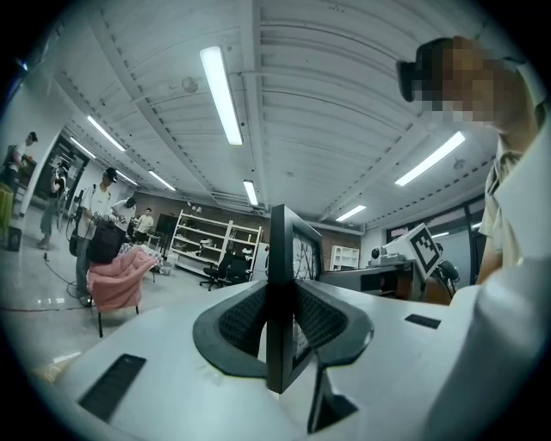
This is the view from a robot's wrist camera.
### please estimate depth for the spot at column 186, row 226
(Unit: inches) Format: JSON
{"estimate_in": 157.8}

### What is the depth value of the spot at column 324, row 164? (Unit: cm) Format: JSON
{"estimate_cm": 216.8}

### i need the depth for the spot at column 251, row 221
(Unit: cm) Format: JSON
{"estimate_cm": 462.2}

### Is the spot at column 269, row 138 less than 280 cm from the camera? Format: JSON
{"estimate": true}

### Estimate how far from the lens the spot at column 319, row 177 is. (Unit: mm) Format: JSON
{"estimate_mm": 2549}

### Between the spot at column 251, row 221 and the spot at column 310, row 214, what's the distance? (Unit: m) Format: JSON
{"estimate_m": 2.132}

